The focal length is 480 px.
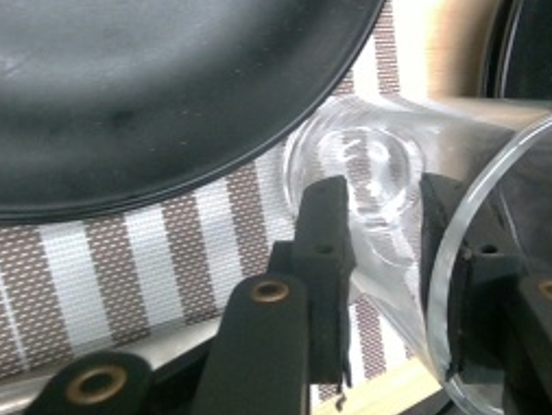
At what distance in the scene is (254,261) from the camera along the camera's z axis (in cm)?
17.7

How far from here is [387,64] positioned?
0.610ft

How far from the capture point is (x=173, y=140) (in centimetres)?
13.7

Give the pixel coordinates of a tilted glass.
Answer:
(531, 243)

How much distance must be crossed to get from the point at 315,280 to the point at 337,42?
9.5 centimetres

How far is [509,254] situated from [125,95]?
0.358ft

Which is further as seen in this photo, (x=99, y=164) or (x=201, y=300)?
(x=201, y=300)

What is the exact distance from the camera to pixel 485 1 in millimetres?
203

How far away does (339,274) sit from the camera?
0.079 metres

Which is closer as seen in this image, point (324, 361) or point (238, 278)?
point (324, 361)

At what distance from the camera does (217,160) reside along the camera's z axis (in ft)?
0.445

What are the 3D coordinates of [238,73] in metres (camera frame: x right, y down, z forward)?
(-0.011, -0.041, 0.146)

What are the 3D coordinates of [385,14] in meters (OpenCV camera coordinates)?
(0.043, -0.077, 0.181)

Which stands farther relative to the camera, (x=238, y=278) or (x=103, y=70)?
(x=238, y=278)

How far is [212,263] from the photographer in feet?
0.558

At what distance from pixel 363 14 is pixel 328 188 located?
7.3 cm

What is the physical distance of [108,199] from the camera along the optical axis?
0.126 metres

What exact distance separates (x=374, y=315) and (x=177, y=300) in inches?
3.42
